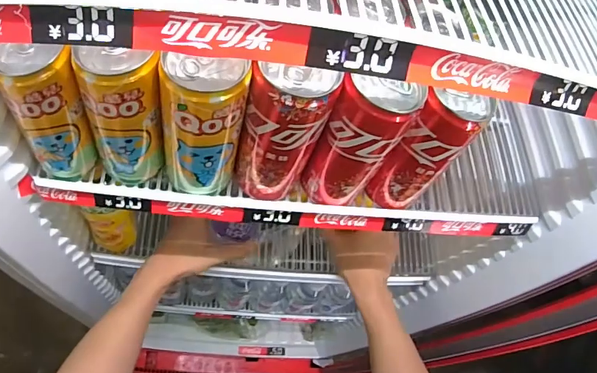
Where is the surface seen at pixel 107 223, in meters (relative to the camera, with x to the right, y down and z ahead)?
(-0.217, 0.045, 0.487)

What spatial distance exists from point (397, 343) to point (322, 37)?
1.483 feet

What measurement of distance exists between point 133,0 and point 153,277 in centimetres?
39.3

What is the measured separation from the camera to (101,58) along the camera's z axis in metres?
0.24

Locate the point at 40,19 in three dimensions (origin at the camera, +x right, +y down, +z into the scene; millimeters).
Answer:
(-113, -74, 167)

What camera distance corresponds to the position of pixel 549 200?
421 millimetres

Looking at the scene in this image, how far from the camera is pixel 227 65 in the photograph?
255mm

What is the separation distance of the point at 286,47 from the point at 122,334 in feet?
1.21

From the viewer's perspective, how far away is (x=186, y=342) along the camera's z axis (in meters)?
1.14

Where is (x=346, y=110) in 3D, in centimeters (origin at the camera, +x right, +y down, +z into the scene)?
(3.2, -4.9, 28.9)

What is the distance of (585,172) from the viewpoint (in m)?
0.37

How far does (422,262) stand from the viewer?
26.09 inches

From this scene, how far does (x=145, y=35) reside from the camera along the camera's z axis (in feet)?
0.59

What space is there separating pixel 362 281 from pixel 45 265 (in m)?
0.38

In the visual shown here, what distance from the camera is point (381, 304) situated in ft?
1.84

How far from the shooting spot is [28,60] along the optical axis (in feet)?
0.76
